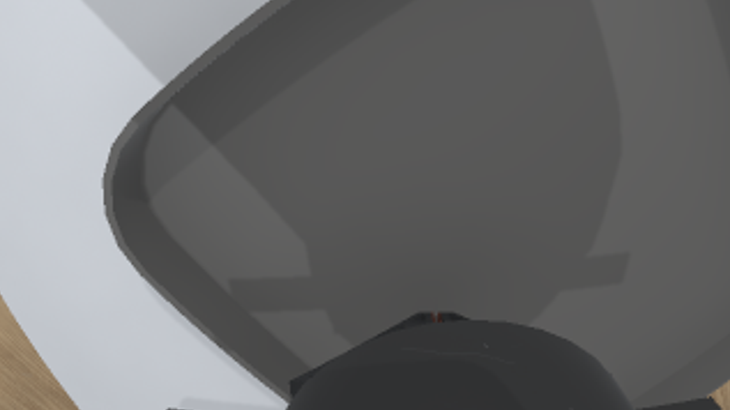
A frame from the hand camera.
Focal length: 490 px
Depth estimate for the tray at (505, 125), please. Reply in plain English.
In this image, the depth of the tray at (505, 125) is roughly 0.119 metres.
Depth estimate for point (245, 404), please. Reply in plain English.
In this image, the depth of point (245, 404) is roughly 0.164 metres.
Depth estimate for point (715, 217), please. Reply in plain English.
In this image, the depth of point (715, 217) is roughly 0.137 metres.
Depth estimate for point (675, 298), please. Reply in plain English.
In this image, the depth of point (675, 298) is roughly 0.152 metres.
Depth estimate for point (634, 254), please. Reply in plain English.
In this image, the depth of point (634, 254) is roughly 0.141 metres.
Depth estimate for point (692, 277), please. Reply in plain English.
In this image, the depth of point (692, 277) is roughly 0.148 metres.
